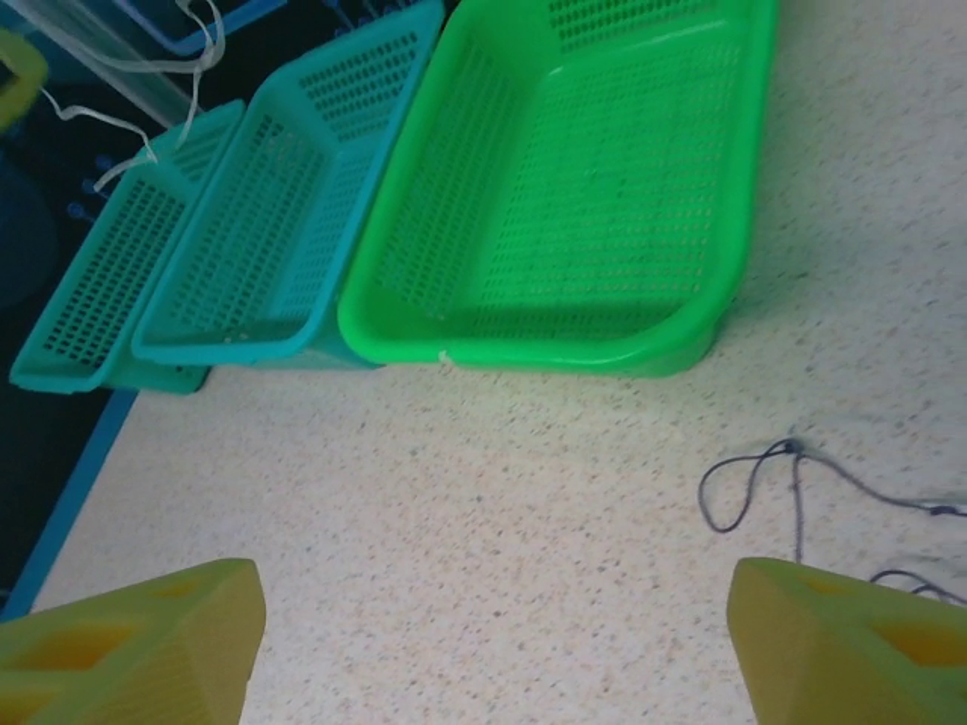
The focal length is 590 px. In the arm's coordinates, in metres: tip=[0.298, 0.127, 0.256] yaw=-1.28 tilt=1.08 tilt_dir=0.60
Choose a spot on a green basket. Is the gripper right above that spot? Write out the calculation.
Green basket: at (562, 215)
Where the gripper would land: (757, 674)
Offset right in the image ≈ -0.070 m
Offset up in the image ≈ 0.321 m
Image right, in the arm's axes = (cos(yaw), sin(yaw)) = (cos(-1.28), sin(-1.28)) = (0.287, -0.958)
Image up, in the arm's axes = (-sin(yaw), cos(yaw)) = (0.958, 0.287)
Move = offset right · image right + offset up · image up = -0.070 · (0.287, -0.958) + 0.321 · (0.958, 0.287) = (0.287, 0.159) m
Target = tip + move = (0.298, 0.127) + (0.287, 0.159) = (0.585, 0.286) m
Distance to move = √(0.287² + 0.159²) = 0.328 m
Lined up (within 0.02 m)? 0.328 ≥ 0.02, so no
